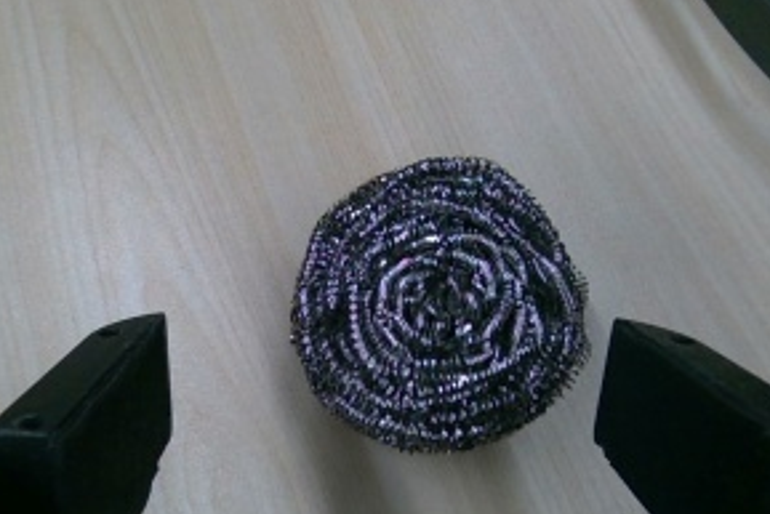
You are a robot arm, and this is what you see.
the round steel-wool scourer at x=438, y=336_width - 5.5 cm
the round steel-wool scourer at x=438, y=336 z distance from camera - 10.5 cm
